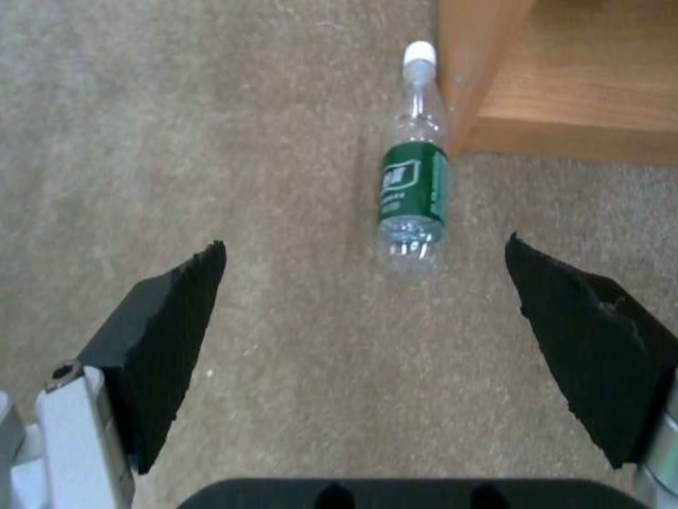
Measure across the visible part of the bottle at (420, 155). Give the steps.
Real size ≈ 5.8 cm
Edge pixels: (385, 153), (447, 158)
Apparent size = √((447 - 385)² + (158 - 153)²) = 62 px
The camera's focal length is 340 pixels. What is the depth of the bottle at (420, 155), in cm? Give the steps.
Depth = focal length · real size / apparent size = 340 · 5.8 / 62 = 31.8 cm
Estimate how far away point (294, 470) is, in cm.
32.5
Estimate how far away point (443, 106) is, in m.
0.35
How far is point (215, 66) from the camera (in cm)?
39.9
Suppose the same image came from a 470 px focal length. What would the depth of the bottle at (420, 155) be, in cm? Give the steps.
Depth = focal length · real size / apparent size = 470 · 5.8 / 62 = 44.0 cm
